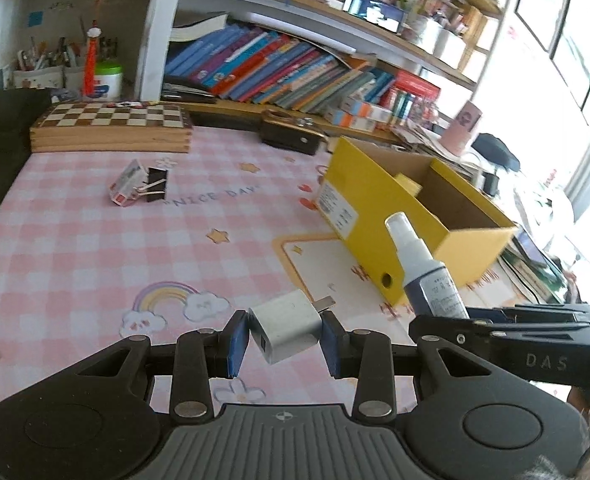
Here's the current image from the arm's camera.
Okay, how far behind the white charger block at (286,328) does the pink checked tablecloth at (84,233) sit? Give it in m. Roughly is fine. -> approx. 0.16 metres
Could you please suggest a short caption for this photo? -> Gripper holding a white charger
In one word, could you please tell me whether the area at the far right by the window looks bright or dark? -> Bright
i need the depth for the black binder clip at (153,185)
Give it in m. Roughly is fine. -> approx. 0.36 metres
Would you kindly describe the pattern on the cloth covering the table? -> It has a pink and white check with rainbows, clouds and stars.
Using depth, how far is the spot at (517,162) from the white charger block at (286,328)? Give it in m. Roughly is fine. -> approx. 1.75 metres
